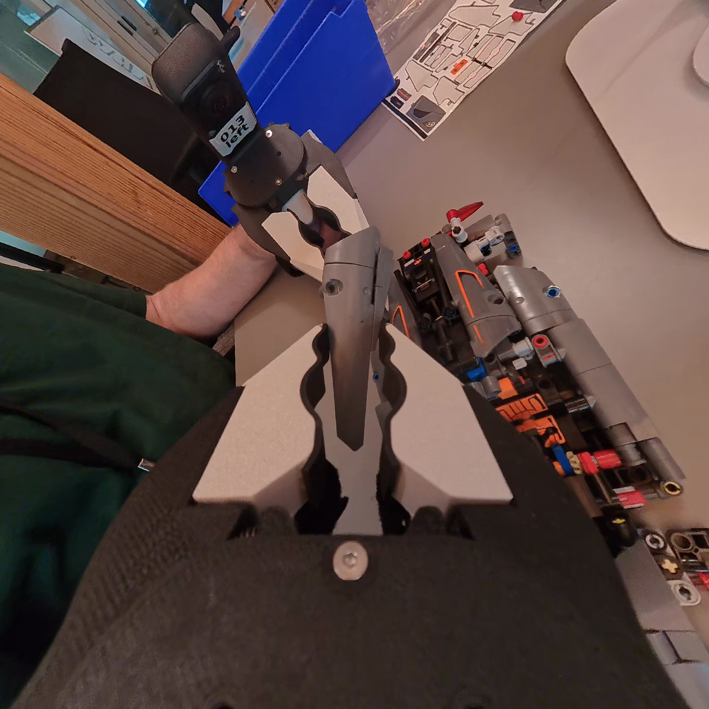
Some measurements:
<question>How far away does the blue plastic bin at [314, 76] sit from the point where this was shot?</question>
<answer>33.1 cm or so.</answer>
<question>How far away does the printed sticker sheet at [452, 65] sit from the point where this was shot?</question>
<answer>31.6 cm or so.</answer>
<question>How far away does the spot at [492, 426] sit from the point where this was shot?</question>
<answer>8.0 cm or so.</answer>
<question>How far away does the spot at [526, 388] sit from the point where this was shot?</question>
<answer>15.0 cm or so.</answer>
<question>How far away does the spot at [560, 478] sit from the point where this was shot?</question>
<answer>6.7 cm or so.</answer>
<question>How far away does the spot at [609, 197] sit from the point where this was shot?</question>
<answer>18.9 cm or so.</answer>
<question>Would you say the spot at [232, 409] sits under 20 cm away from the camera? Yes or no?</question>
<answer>yes</answer>
